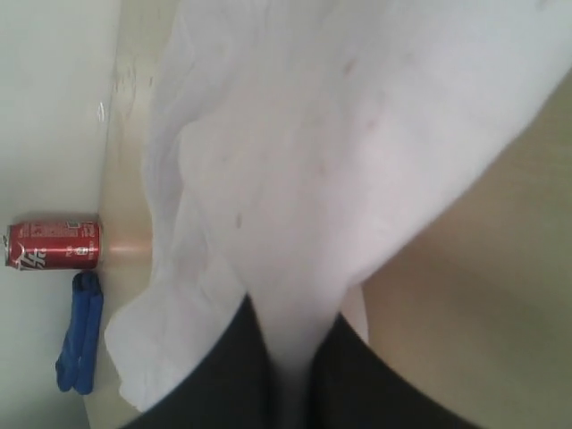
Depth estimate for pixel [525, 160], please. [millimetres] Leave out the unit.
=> 134
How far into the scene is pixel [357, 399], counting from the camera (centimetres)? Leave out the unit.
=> 6.6
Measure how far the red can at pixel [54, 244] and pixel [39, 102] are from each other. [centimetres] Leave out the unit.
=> 18.7
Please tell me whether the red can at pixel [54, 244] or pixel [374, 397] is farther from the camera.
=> red can at pixel [54, 244]
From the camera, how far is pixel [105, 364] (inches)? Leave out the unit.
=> 22.7
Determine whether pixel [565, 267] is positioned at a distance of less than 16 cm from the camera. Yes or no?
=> Yes.
